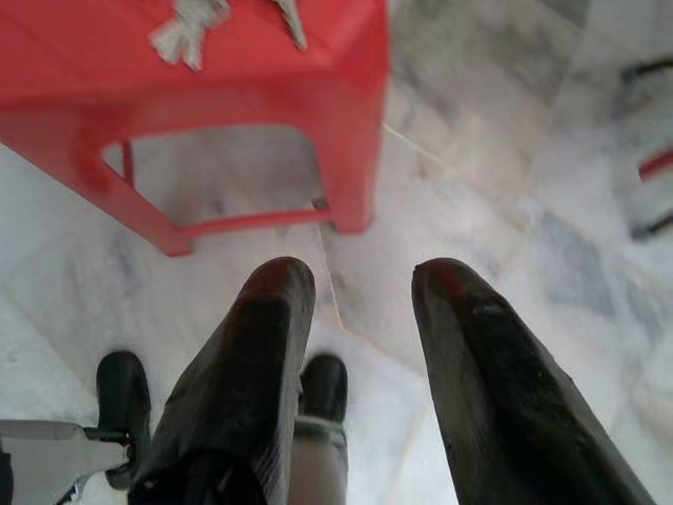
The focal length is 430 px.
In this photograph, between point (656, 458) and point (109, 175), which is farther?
point (656, 458)

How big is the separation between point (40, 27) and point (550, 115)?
2.395ft

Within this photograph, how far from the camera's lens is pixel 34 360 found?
64.7 cm

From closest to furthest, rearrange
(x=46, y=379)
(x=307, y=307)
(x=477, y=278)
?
(x=477, y=278) < (x=307, y=307) < (x=46, y=379)

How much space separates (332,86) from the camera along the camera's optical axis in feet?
0.813

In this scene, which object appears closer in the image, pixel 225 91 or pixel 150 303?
pixel 225 91

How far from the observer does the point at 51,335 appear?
0.651 metres

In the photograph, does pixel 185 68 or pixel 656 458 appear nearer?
pixel 185 68

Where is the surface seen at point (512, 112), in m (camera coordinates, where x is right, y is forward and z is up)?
(0.302, 0.715, 0.230)

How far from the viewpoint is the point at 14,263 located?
2.160 feet

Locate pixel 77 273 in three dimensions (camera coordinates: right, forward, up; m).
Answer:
(-0.403, 0.660, -0.040)

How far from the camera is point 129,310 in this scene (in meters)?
0.656

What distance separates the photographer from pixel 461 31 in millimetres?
726

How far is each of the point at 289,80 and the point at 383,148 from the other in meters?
0.475

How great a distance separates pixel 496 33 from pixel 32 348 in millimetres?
919

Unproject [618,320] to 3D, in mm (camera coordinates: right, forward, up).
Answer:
(464, 686, -119)

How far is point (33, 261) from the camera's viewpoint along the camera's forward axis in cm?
66.0

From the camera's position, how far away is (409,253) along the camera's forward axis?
2.233 ft

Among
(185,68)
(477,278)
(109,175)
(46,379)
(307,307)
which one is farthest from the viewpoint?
(46,379)

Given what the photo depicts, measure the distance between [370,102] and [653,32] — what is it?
826 mm

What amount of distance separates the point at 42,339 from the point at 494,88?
834mm

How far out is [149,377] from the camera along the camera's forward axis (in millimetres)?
649

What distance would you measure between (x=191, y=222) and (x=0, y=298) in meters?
0.313
